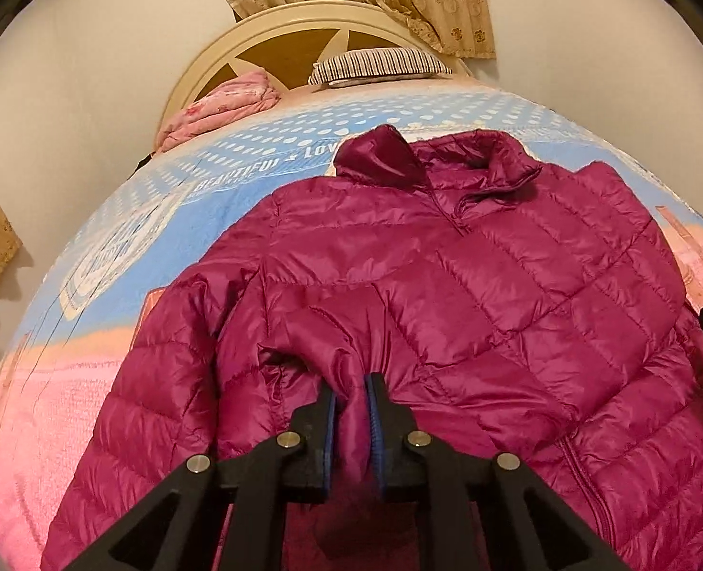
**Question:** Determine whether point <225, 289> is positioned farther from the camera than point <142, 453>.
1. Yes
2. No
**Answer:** 1. Yes

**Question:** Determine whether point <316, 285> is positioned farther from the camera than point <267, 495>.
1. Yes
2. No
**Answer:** 1. Yes

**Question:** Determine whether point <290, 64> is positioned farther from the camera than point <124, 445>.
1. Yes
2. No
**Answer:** 1. Yes

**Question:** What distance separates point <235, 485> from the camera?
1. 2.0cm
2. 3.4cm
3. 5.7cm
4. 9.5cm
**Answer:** 3. 5.7cm

